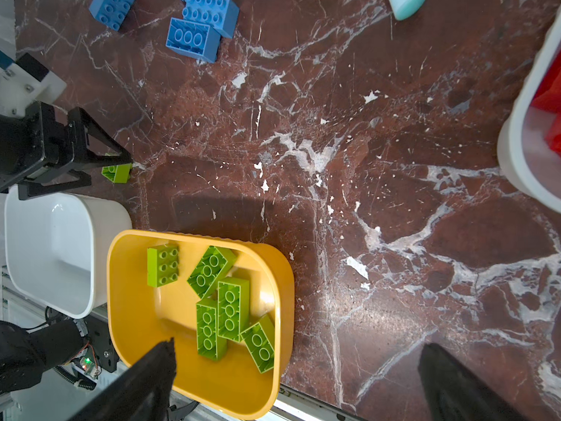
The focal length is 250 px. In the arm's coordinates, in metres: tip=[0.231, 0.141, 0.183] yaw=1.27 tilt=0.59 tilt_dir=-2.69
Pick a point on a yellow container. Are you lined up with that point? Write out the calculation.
Yellow container: pixel (151, 314)
Where the gripper would land: (362, 255)
Error right in the image ≈ -0.293 m
Error up in the image ≈ -0.101 m
Image right, in the arm's axes = (cos(yaw), sin(yaw)) = (cos(1.27), sin(1.27)) = (0.296, 0.955)
Image up, in the arm's axes = (-sin(yaw), cos(yaw)) = (-0.955, 0.296)
Move = error right × image right + error up × image up = -0.293 × (0.296, 0.955) + (-0.101) × (-0.955, 0.296) = (0.010, -0.310) m
Target = tip + move = (0.231, 0.141) + (0.010, -0.310) = (0.241, -0.169) m
Distance to move = √(0.010² + (-0.310)²) = 0.310 m
Lined up (within 0.02 m)? 0.310 ≥ 0.02, so no
